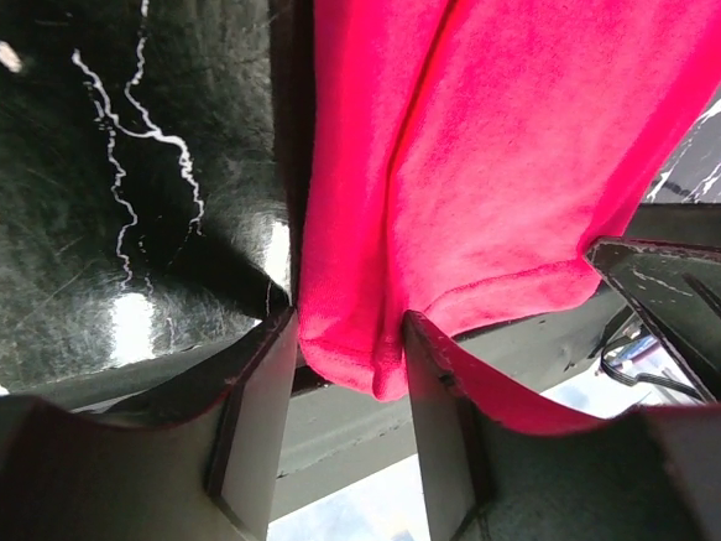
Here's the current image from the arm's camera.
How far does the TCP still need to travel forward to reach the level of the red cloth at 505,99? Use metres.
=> 0.033m
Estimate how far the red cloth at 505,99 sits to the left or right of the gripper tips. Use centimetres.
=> Right by 4.2cm
